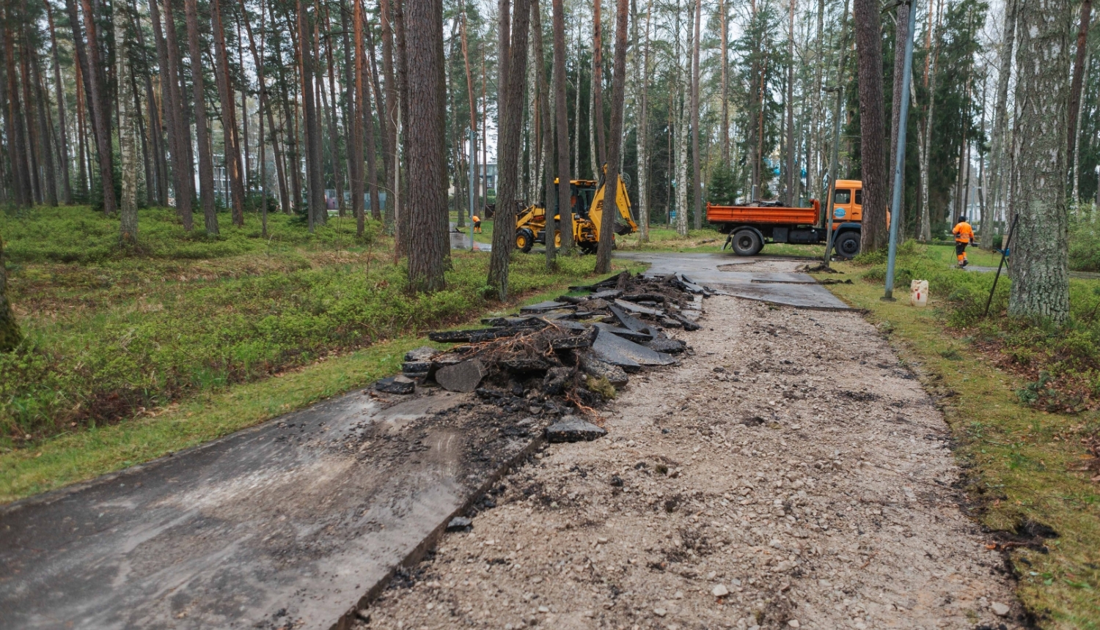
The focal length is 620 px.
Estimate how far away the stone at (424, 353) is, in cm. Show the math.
Edges: (405, 354), (439, 353)
Actual span ≈ 36.3 cm
Span in the image = sqrt((439 - 405)^2 + (354 - 353)^2) = 34 px
Depth = focal length * actual span / span in the image = 620 * 36.3 / 34 = 661.9 cm
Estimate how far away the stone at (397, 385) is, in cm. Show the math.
Edges: (374, 384), (415, 384)
Actual span ≈ 39.5 cm
Span in the image = 415 - 374 = 41 px
Depth = focal length * actual span / span in the image = 620 * 39.5 / 41 = 597.3 cm
